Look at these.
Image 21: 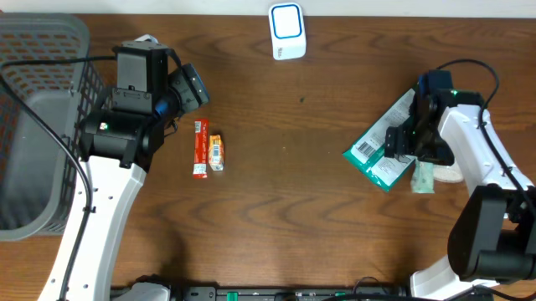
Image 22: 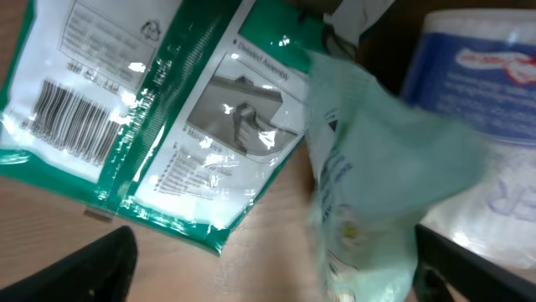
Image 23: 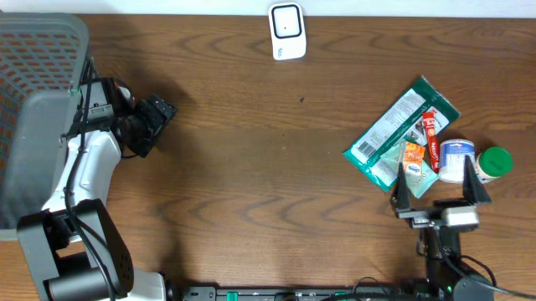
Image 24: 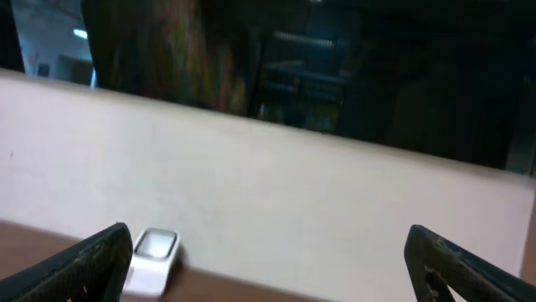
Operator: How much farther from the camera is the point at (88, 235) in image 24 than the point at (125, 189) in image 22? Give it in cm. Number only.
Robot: 53.3
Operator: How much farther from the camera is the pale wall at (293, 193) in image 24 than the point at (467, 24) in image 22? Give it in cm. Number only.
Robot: 54.5
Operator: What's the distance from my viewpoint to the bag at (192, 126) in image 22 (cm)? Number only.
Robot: 12.7
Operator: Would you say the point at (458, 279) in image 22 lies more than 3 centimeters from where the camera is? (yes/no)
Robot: Yes
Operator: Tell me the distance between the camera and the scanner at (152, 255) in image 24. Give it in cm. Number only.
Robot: 54.6
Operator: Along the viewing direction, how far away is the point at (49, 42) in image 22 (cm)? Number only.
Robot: 11.2
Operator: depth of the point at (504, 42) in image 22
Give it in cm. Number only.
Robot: 8.7
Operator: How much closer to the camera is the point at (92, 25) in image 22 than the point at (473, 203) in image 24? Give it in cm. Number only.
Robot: 49.6
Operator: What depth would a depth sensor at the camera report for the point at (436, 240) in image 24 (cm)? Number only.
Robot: 7.8
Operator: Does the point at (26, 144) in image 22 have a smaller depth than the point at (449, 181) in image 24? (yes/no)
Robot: Yes
